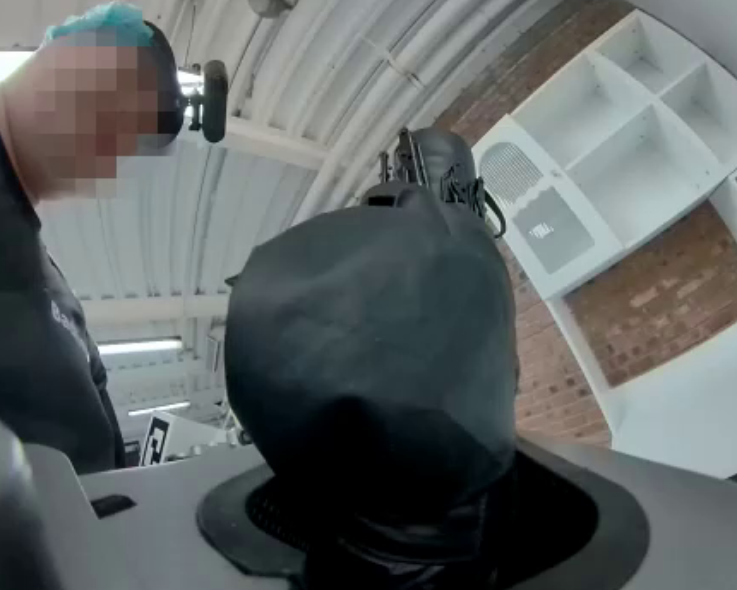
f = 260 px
Q: From the camera's point of view, is the umbrella located at (374,361) or the spot at (365,115) farther away?
(a) the spot at (365,115)
(b) the umbrella located at (374,361)
A: a
Q: Can you tell how far the spot at (554,357) is from the camera?
(a) 0.95 metres
(b) 0.53 metres
A: a
Q: Determine whether the spot at (242,203) is positioned at a distance of less than 1 metre from the camera.
(a) No
(b) Yes
A: a
Q: Compute the norm of the vector from the spot at (295,283) to the umbrella located at (374,361).
(a) 0.04 metres
(b) 0.03 metres
A: b
Q: Need depth of the spot at (311,189) from the camera.
(a) 1.64 metres
(b) 0.97 metres
A: a
